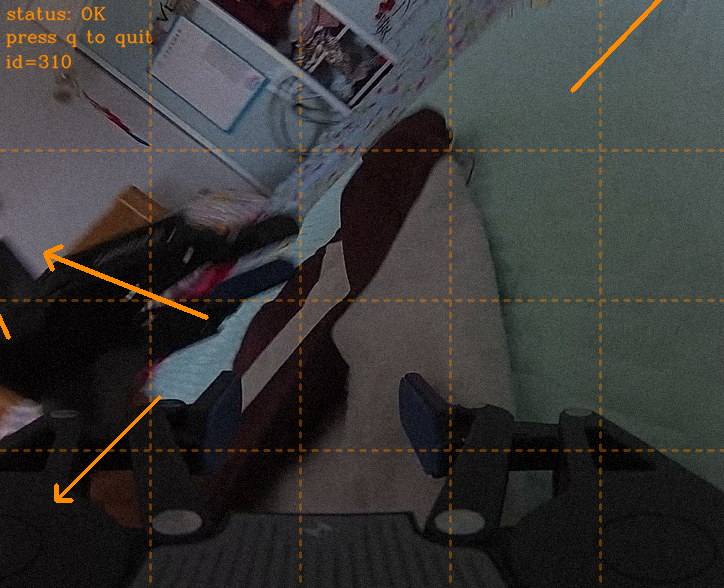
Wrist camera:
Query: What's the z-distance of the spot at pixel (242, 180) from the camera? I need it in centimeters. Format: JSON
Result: {"result_cm": 265}
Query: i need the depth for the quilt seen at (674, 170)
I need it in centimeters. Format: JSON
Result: {"result_cm": 14}
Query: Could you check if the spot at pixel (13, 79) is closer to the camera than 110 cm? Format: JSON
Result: {"result": false}
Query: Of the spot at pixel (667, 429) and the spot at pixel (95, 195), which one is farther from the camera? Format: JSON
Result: {"result": "spot at pixel (95, 195)"}
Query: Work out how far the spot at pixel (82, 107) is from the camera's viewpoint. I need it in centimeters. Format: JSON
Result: {"result_cm": 207}
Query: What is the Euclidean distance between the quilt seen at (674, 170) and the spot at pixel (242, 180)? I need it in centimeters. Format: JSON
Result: {"result_cm": 270}
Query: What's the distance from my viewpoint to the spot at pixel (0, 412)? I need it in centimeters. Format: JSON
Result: {"result_cm": 111}
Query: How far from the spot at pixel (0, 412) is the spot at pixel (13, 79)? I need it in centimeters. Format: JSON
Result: {"result_cm": 180}
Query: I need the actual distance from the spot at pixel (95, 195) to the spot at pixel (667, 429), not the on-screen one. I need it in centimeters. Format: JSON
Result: {"result_cm": 228}
